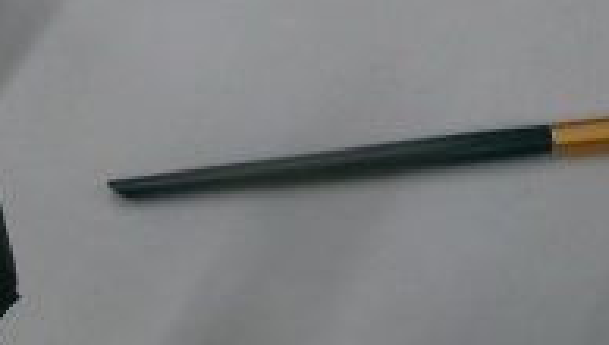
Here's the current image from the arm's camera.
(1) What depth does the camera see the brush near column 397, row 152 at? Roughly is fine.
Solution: The camera is 0.17 m from the brush near column 397, row 152.
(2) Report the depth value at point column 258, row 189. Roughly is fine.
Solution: Approximately 0.17 m.
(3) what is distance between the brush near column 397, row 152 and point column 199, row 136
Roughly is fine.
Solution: About 0.05 m.
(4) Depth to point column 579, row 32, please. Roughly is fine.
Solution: The camera is 0.19 m from point column 579, row 32.
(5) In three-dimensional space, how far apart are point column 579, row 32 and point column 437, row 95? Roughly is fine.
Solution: My estimate is 0.04 m.
